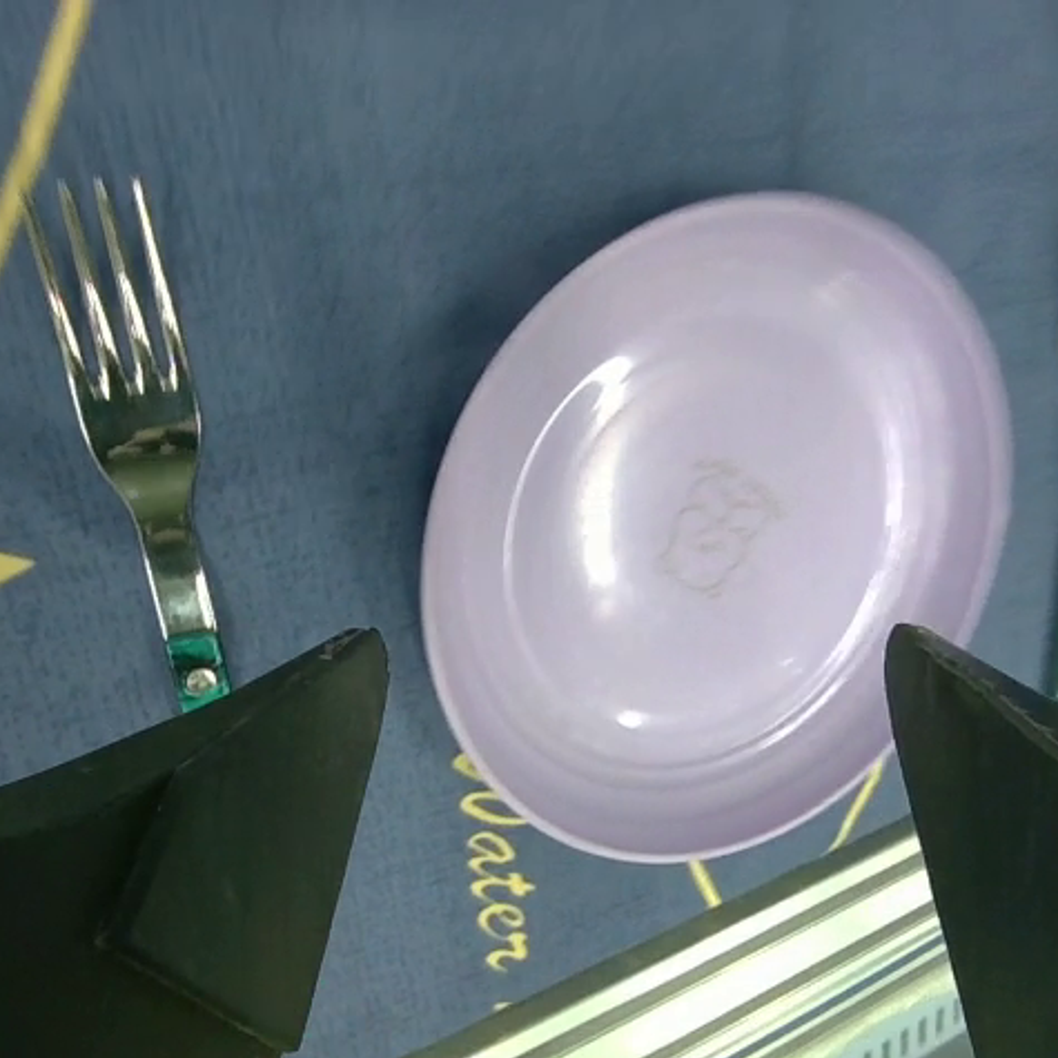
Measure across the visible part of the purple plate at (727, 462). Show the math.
True size ≈ 19.7 cm
Opposite edges: (510, 802), (915, 243)
Apparent size = √((915 − 510)² + (802 − 243)²) = 690 px
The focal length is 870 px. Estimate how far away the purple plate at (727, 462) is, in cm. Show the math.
Depth = focal length × true size ÷ apparent size = 870 × 19.7 ÷ 690 = 24.8 cm
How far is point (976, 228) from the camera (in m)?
0.291
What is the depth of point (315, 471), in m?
0.215
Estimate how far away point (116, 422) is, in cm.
19.3
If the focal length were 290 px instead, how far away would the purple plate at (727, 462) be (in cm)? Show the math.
Depth = focal length × true size ÷ apparent size = 290 × 19.7 ÷ 690 = 8.3 cm
